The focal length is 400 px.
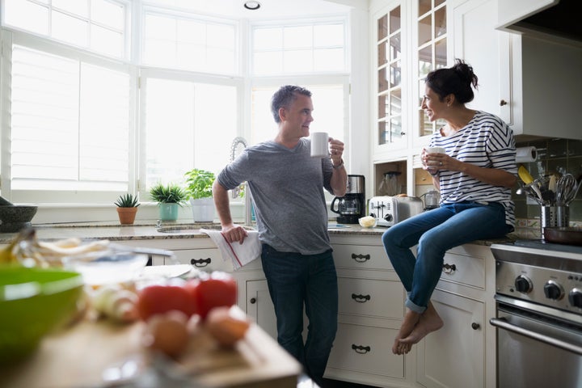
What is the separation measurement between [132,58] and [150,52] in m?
0.15

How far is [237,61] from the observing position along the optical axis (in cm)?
314

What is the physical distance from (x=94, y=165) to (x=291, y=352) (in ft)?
5.54

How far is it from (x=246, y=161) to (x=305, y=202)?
37 cm

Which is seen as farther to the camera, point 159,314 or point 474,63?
point 474,63

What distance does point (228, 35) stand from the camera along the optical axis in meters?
3.14

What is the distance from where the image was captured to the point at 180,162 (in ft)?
9.54

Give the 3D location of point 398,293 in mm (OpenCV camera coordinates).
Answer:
(571, 528, 2152)

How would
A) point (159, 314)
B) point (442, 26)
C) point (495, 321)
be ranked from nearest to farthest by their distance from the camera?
point (159, 314) < point (495, 321) < point (442, 26)

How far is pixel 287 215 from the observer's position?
6.38ft

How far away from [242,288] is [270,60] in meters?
1.86

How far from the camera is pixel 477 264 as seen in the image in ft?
5.81

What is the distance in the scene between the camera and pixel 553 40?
1.91m

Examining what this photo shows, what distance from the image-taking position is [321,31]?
3.15 m

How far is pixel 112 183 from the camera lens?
269 centimetres

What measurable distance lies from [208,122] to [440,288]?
197 cm

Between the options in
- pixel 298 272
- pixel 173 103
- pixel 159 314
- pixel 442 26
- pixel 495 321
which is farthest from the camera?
pixel 173 103

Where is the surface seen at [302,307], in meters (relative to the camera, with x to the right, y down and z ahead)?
(0.06, 0.58, 2.05)

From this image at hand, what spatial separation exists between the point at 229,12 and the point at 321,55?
2.50 ft

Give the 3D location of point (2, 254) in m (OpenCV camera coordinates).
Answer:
(-0.46, 0.10, 0.65)

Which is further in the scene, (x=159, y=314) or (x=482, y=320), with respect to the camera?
(x=482, y=320)

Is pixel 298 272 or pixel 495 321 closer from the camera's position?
pixel 495 321

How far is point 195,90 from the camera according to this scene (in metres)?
2.99
